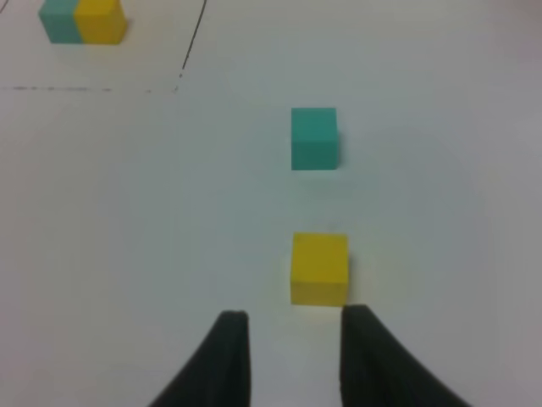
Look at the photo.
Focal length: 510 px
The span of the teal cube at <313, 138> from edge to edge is 1.5 inches.
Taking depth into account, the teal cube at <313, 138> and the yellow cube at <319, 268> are 4.7 inches apart.
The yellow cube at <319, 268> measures 1.5 inches across.
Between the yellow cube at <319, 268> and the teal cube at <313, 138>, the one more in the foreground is the yellow cube.
